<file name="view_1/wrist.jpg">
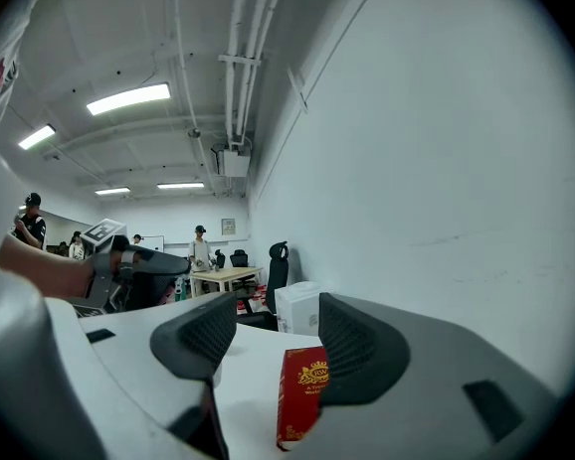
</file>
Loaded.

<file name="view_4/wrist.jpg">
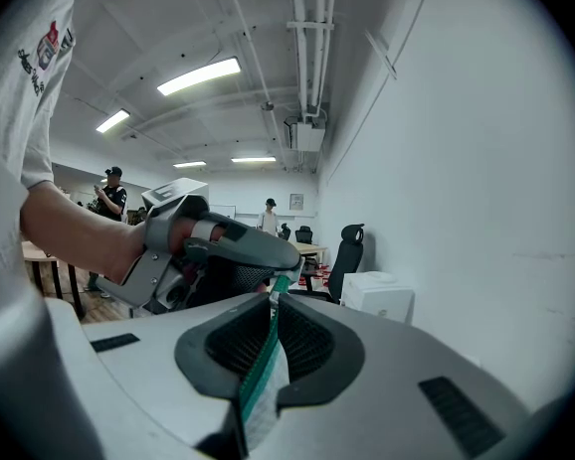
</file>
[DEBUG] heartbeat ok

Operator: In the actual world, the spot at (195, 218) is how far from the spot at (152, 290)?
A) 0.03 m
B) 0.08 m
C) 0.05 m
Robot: B
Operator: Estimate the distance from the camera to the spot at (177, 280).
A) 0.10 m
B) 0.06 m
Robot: A
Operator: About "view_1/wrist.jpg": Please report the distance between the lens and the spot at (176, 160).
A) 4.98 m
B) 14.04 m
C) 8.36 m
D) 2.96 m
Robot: D
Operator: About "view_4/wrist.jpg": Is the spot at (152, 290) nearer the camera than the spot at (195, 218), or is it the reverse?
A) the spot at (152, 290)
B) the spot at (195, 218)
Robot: A
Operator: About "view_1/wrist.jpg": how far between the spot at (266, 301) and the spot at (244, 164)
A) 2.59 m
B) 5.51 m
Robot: A
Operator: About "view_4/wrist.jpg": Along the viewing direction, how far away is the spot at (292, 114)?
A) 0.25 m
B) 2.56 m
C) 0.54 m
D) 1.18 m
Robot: B
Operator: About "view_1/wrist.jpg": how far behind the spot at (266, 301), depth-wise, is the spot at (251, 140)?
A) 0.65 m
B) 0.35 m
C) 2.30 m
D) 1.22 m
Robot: D
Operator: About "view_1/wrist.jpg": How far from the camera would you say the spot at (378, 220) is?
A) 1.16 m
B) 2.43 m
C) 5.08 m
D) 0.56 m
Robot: D
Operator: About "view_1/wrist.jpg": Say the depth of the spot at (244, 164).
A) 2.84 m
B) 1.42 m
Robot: A
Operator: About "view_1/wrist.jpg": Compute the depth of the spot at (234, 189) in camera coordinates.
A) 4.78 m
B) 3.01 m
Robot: A
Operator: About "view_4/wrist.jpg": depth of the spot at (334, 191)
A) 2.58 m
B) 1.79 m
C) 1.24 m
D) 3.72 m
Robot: A
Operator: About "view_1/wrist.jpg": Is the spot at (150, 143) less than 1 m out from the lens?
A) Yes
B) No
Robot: B
